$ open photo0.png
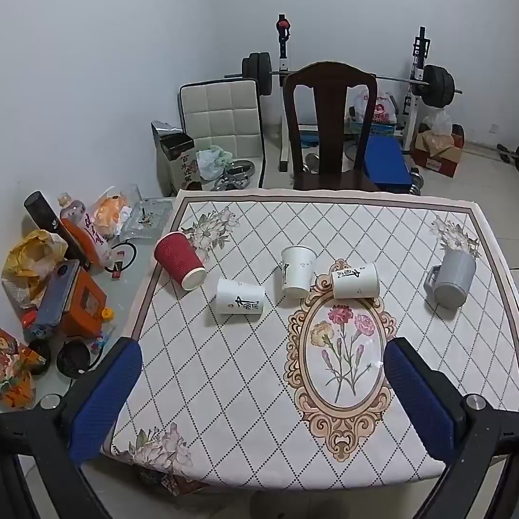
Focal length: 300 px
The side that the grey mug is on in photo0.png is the right.
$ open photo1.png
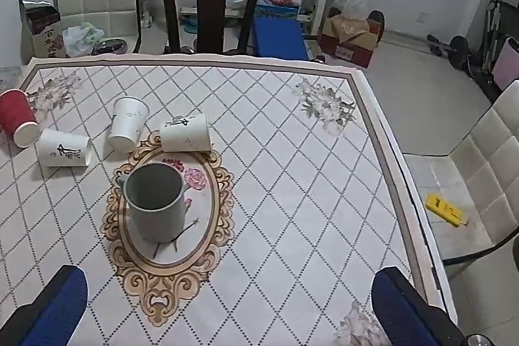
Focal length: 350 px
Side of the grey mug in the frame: left.
